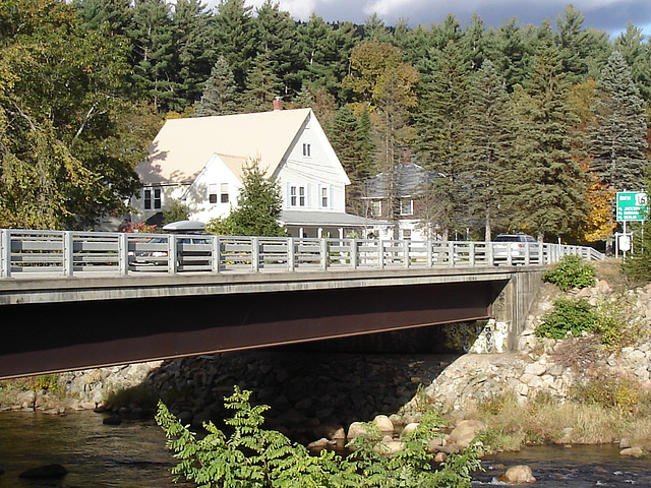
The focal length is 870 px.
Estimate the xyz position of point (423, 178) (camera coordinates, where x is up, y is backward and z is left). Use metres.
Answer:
(4.99, -65.81, -7.47)

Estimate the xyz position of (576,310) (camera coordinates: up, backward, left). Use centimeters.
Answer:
(-249, -3231, -936)

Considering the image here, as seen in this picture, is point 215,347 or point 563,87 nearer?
point 215,347

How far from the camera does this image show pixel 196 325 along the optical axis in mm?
20188

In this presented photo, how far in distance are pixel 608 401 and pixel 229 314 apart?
47.0ft

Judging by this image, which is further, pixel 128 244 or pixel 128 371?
pixel 128 371

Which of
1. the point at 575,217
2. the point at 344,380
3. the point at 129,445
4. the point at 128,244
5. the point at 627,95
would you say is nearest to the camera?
the point at 128,244

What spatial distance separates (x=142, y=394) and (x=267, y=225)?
390 inches

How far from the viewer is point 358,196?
71.2m

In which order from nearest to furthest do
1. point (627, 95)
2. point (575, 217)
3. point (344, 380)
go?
point (344, 380) < point (575, 217) < point (627, 95)

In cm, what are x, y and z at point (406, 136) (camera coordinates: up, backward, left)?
(920, -7419, -693)

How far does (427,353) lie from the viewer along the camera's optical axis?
33.8m

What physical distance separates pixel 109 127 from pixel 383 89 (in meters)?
36.7

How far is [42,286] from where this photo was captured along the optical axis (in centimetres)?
1633

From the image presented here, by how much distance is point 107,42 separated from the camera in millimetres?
36375

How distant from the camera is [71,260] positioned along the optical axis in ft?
56.9

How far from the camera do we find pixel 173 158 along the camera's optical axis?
59.2 m

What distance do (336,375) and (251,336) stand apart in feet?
40.0

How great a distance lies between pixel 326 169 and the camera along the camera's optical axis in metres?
58.6

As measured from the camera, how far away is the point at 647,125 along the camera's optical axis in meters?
72.7

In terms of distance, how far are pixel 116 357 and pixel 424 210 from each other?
47385mm

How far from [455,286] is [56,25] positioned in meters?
21.1

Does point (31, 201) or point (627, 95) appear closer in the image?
point (31, 201)
